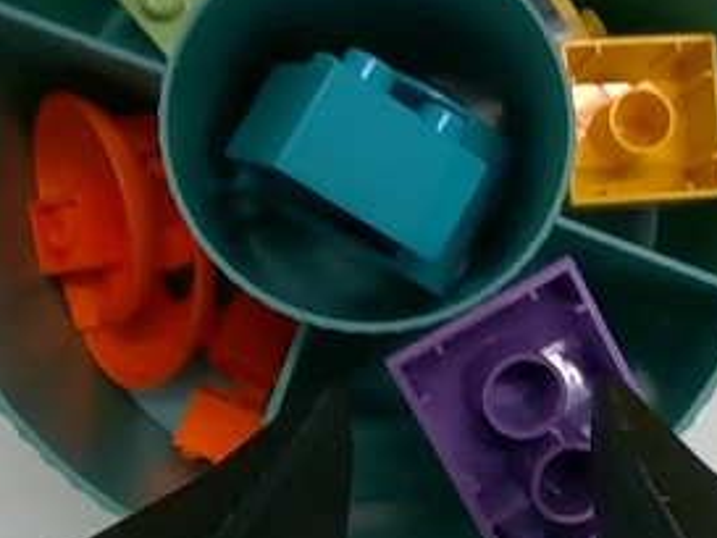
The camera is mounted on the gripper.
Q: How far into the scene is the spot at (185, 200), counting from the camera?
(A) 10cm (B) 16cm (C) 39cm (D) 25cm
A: (B)
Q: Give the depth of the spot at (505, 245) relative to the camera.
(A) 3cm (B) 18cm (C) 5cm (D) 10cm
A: (B)
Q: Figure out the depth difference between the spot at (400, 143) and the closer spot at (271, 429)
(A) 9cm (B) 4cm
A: (B)
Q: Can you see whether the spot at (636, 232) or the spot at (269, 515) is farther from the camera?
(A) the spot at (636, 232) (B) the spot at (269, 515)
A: (A)
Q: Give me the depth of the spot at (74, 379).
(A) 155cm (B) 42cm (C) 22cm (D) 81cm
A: (C)
